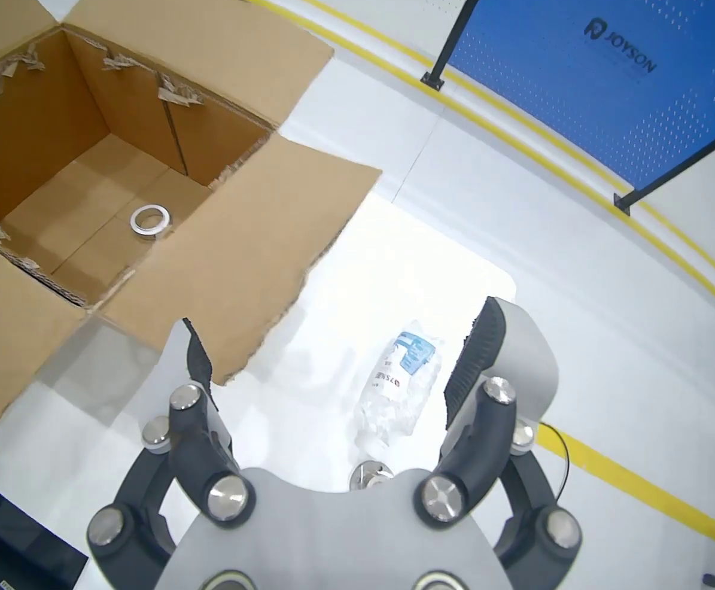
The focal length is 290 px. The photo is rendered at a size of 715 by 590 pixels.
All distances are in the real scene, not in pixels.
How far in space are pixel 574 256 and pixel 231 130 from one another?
6.034ft

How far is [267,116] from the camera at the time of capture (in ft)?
0.939

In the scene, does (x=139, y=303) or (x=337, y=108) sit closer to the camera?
(x=139, y=303)

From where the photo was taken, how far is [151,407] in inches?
3.19

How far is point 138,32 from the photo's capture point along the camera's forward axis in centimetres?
28.0

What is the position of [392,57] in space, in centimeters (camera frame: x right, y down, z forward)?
(23.4, -155.6, 178.5)

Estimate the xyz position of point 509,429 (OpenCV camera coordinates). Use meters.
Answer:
(0.037, 0.033, 0.071)

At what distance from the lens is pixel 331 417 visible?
0.357 m

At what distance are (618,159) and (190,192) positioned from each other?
2386 mm

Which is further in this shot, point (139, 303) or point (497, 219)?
point (497, 219)

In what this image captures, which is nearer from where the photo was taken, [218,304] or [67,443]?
[218,304]

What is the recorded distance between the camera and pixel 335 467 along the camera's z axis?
0.340m

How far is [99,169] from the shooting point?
0.386 meters

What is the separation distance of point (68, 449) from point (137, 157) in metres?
0.386

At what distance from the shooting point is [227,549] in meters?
0.050

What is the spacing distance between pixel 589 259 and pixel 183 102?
6.495ft

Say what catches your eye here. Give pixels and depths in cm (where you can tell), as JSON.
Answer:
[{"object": "tape ring", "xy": [152, 220]}, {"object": "box", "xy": [307, 210], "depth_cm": 24.7}, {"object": "bottle", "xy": [402, 385], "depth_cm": 34.3}]

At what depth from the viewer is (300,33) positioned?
1.003ft
